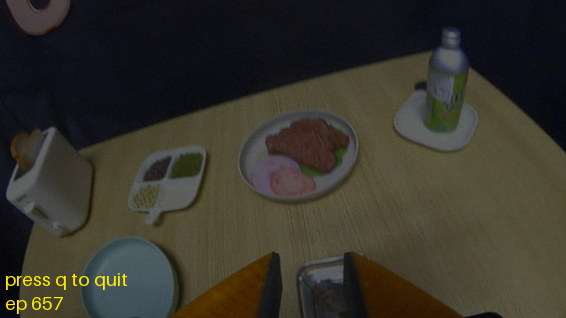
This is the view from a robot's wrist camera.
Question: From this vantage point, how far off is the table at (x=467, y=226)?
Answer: Somewhere near 332mm.

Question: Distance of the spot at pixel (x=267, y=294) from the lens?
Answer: The camera is 108mm from the spot at pixel (x=267, y=294).

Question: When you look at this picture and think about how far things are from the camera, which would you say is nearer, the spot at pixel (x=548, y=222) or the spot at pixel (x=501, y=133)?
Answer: It's the spot at pixel (x=548, y=222).

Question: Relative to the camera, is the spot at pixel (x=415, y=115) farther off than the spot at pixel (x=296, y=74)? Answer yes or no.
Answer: no

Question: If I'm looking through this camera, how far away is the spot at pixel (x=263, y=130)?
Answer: 552mm.

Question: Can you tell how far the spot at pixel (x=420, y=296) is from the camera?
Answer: Roughly 94mm from the viewpoint.

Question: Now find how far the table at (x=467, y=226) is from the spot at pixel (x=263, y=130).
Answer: They're about 392mm apart.

